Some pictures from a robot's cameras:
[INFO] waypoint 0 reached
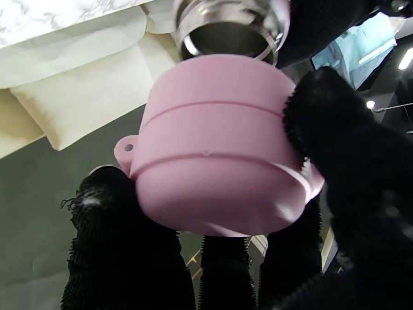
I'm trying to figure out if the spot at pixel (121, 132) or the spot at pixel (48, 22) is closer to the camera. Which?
the spot at pixel (48, 22)

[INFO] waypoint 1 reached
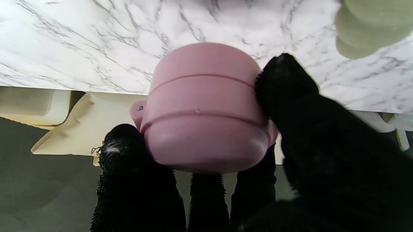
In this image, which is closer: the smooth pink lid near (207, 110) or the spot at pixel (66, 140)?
the smooth pink lid near (207, 110)

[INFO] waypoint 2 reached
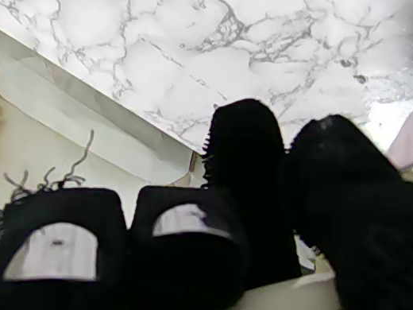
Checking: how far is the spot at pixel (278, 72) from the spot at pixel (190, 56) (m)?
0.081 meters

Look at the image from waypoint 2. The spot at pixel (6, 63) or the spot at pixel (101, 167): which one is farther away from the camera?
the spot at pixel (101, 167)

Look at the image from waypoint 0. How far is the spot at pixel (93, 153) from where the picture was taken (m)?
0.606 meters

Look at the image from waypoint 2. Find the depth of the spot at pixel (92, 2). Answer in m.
0.364 meters

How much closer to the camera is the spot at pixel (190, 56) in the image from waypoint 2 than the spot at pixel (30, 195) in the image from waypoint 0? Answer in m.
0.100 meters

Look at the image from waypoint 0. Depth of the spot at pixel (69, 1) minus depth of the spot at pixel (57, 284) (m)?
-0.125 meters

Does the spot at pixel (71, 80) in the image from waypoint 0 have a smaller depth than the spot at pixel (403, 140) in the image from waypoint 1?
yes

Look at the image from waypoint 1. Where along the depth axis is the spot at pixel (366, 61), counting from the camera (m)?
0.256 meters

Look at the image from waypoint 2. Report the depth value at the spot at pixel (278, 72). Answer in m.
0.404 meters

